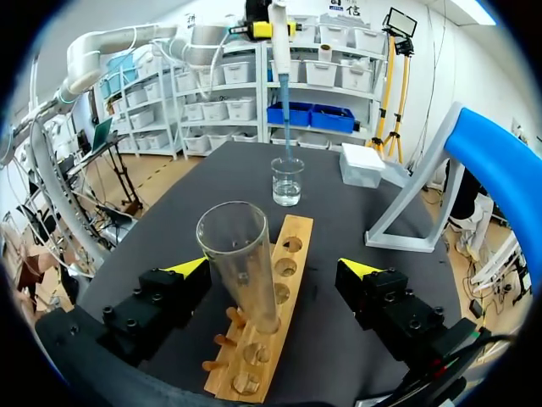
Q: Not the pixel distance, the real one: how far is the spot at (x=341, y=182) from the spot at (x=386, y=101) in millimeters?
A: about 1336 mm
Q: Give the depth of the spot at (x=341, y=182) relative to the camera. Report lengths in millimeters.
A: about 439 mm
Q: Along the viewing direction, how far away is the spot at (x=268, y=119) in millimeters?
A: about 1673 mm
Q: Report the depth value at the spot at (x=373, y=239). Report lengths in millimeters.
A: about 273 mm
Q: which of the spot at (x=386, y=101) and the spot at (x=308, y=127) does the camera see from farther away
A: the spot at (x=308, y=127)
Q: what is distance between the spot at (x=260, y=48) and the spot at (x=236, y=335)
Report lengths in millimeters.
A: about 1891 mm
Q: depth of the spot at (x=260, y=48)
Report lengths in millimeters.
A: about 1236 mm
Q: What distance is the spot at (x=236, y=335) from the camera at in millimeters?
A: about 162 mm
